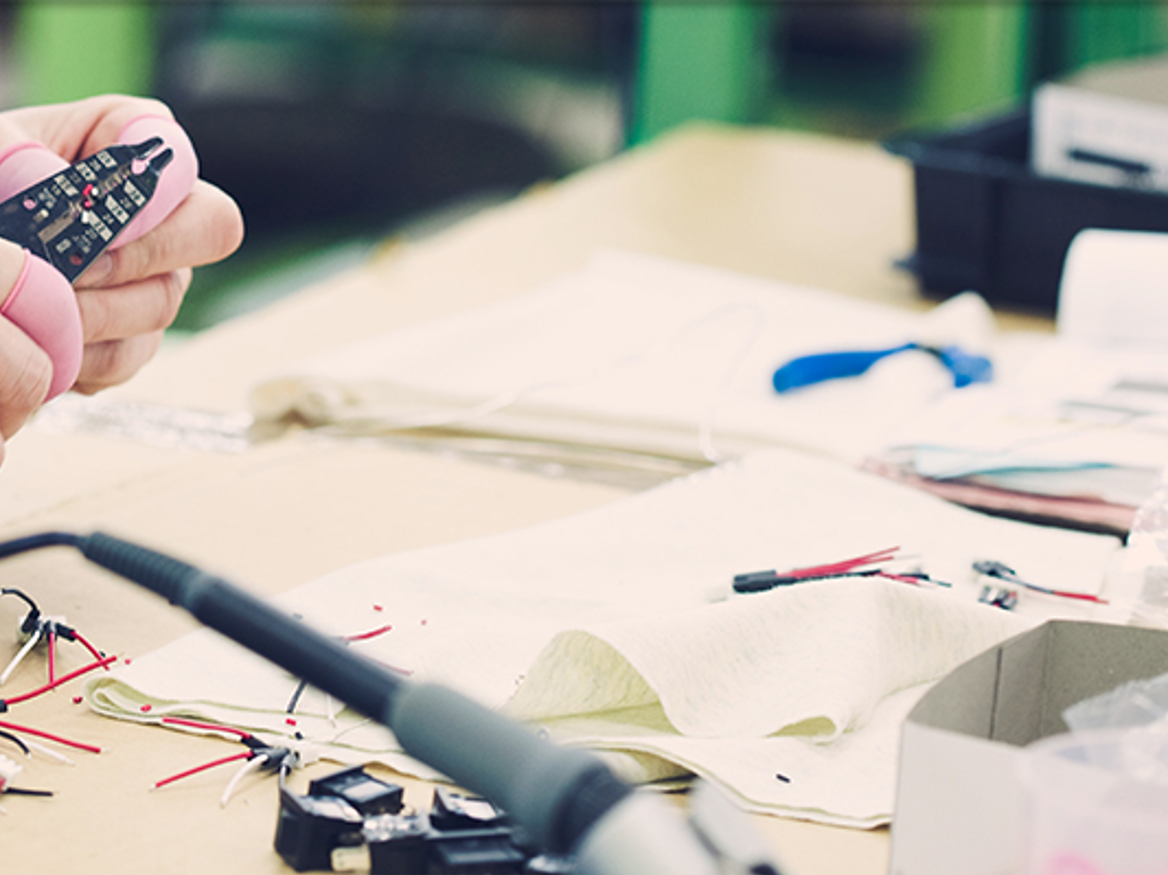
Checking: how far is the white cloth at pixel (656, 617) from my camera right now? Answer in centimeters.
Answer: 67.2
